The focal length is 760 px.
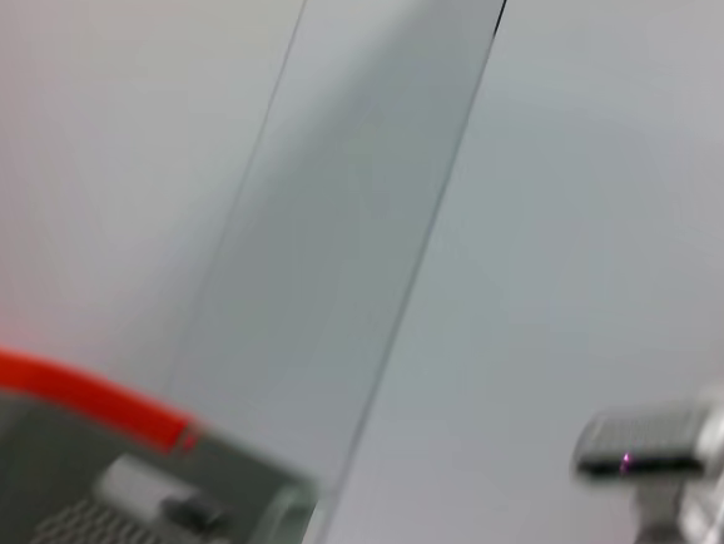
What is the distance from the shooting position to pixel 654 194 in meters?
0.92

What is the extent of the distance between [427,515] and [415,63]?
0.53 m

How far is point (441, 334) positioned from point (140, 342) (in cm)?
44.3

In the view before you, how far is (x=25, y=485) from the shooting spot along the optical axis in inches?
18.78

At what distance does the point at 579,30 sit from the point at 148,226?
668 millimetres

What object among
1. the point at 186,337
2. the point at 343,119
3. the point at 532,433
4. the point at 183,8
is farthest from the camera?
the point at 532,433

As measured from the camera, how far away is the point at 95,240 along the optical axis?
0.55 metres

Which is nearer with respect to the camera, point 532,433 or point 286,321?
point 286,321

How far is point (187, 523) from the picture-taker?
1.425ft

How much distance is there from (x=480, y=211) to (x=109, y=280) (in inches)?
21.35

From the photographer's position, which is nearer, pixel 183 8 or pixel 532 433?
pixel 183 8

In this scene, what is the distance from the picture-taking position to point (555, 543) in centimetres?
86.1

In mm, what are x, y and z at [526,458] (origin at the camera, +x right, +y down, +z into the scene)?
(191, 217, 892)

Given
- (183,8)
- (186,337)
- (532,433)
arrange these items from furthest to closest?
1. (532,433)
2. (186,337)
3. (183,8)

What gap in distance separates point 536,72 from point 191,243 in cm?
57.5

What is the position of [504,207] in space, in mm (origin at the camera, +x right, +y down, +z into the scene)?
(180, -82, 974)

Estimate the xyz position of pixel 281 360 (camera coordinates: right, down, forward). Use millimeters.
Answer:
(-86, 94, 803)

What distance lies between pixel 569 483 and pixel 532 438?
0.06m

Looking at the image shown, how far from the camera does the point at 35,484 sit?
18.76 inches

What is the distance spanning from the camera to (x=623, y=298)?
2.958 ft

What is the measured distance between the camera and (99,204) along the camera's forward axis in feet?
1.78

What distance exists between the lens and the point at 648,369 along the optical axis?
0.87 m

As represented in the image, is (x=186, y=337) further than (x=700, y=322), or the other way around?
(x=700, y=322)
